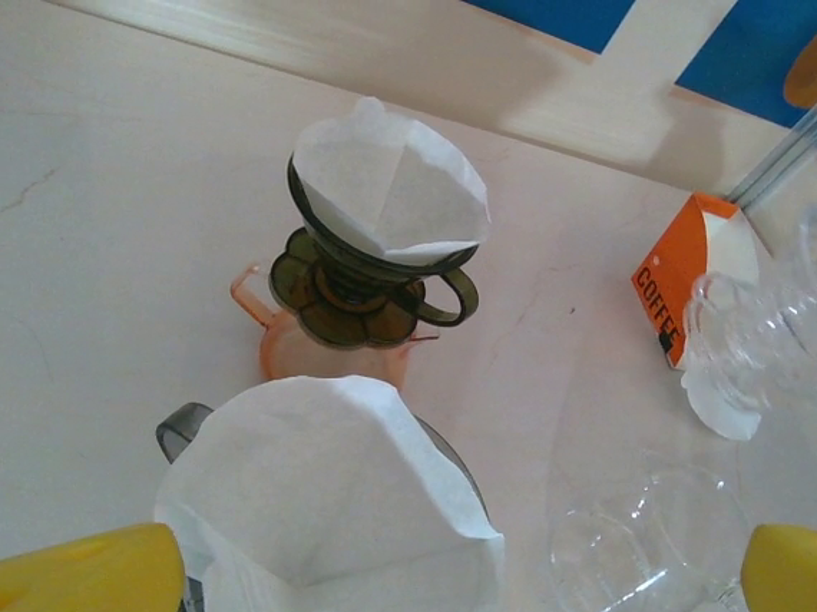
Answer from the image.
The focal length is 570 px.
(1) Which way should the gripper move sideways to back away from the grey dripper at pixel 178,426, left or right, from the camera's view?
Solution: right
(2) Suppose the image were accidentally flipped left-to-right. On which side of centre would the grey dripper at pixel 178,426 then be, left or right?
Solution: right
